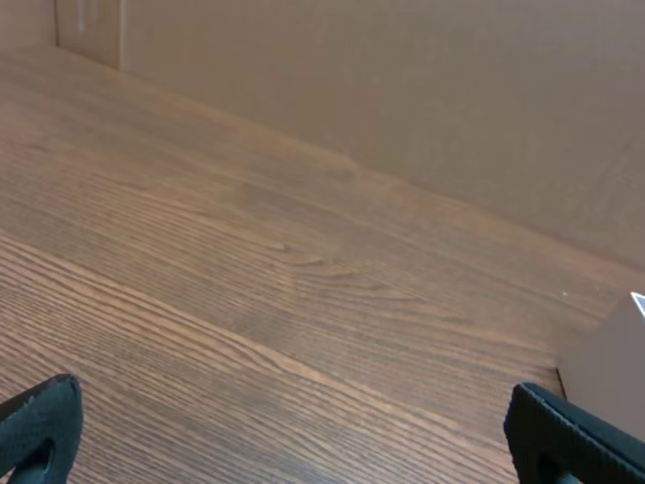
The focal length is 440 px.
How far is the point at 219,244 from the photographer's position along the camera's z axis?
0.384 m

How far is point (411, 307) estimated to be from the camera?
1.300ft

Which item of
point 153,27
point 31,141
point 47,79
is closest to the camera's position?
point 31,141

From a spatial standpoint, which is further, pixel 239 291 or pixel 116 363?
pixel 239 291

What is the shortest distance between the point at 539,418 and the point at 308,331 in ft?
0.839

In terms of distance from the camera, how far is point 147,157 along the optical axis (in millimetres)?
463

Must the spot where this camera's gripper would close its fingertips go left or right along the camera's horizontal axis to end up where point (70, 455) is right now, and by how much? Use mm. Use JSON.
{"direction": "left", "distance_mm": 47}

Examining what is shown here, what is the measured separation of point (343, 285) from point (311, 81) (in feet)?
1.039

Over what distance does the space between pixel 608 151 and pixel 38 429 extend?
24.83 inches

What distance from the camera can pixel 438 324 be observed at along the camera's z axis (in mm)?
387

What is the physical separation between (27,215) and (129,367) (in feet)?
0.563

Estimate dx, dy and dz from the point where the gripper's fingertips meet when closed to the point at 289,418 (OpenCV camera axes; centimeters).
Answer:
(-1.5, 7.6, 17.5)

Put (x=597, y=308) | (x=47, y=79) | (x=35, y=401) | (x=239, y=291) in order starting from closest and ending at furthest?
1. (x=35, y=401)
2. (x=239, y=291)
3. (x=597, y=308)
4. (x=47, y=79)

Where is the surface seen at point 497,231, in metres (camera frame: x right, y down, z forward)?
(0.224, -0.013, 0.573)

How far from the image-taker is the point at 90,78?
0.579 meters

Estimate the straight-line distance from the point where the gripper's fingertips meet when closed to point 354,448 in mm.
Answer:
197

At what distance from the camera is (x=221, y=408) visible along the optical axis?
26.1 cm

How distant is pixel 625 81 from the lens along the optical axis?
1.644ft

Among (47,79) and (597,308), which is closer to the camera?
(597,308)

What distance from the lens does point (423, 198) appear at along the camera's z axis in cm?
58.9

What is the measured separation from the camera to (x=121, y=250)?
0.340 m

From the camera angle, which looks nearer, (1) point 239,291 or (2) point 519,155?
(1) point 239,291

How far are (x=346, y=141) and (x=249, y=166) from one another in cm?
16.2

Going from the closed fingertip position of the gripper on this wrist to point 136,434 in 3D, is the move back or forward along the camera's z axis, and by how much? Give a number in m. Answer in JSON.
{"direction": "forward", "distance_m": 0.137}

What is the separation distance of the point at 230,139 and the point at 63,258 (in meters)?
0.291

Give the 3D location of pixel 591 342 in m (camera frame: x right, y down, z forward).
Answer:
(0.213, 0.079, 0.355)

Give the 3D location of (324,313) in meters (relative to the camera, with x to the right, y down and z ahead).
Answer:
(0.001, 0.058, 0.354)
